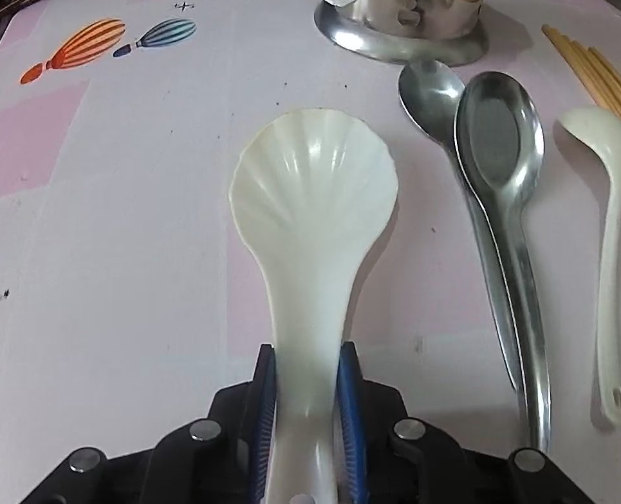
What's the range from the camera to point (396, 104) (centimetres)? Reply in plain English.
Estimated at 19.1 cm.
How far into the scene is point (387, 377), counting from the camera (centimetres)? Reply in plain English.
Its depth is about 12.6 cm.
is point (205, 288) behind point (483, 58) depth-wise
no
how much deeper in the frame is point (130, 27) than point (554, 70)
Report lengths in centimetres. Reply in plain English.
About 3.8 cm.
Please give distance of point (396, 104) from point (493, 162). Report lengths in centimetres. Reply in plain English.
Somewhere around 6.1 cm.
